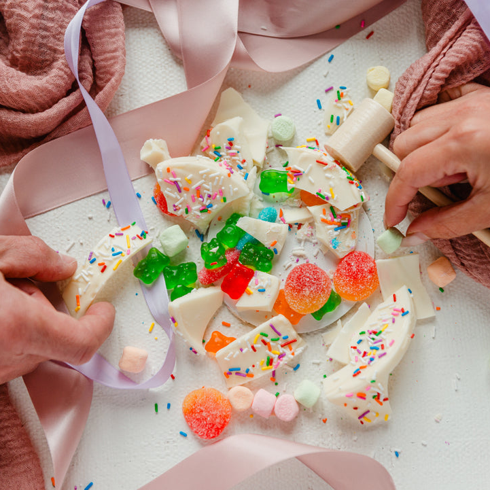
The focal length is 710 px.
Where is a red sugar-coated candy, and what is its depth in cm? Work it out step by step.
Pixel: (206, 412)
Endpoints: (196, 389), (217, 435)
Apparent size = sqrt((217 - 196)^2 + (435 - 389)^2) = 51 px
Real size: about 2.7 cm
Depth = focal length * real size / apparent size = 710 * 2.7 / 51 = 37.6 cm
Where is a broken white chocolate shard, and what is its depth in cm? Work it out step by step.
Pixel: (373, 361)
Endpoints: (348, 416), (405, 287)
Apparent size = sqrt((405 - 348)^2 + (416 - 287)^2) = 141 px
Real size: about 7.5 cm
Depth = focal length * real size / apparent size = 710 * 7.5 / 141 = 37.8 cm
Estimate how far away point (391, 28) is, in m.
0.410
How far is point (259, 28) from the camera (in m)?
0.415
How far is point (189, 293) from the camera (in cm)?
39.0
